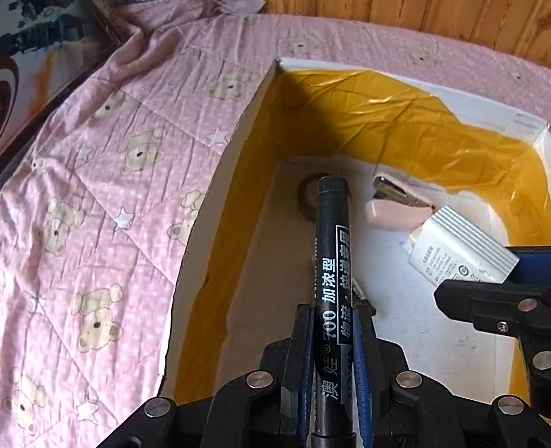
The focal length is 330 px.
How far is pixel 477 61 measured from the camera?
39.2 centimetres

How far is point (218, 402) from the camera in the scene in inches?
2.94

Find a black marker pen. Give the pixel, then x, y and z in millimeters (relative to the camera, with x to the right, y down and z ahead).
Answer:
[333,303], at (20, 29, 119)

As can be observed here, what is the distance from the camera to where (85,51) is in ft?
1.282

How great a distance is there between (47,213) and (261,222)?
24.0 cm

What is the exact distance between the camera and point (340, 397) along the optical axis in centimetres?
10.3

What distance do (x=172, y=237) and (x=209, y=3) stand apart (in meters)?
0.396

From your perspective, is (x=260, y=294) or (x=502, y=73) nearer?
(x=260, y=294)

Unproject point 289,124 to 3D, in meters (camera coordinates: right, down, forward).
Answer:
(0.010, -0.081, 0.268)

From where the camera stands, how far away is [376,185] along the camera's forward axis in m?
0.283

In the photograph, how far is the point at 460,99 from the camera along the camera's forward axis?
220mm

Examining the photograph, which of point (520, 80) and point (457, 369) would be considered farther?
point (520, 80)

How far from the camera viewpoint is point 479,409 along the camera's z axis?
0.062 meters

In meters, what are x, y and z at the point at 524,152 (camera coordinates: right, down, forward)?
(0.198, -0.060, 0.214)

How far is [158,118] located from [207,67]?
0.263ft

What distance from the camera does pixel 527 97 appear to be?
36.3cm

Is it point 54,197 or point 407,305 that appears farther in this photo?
point 54,197

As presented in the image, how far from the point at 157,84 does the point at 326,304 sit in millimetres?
338
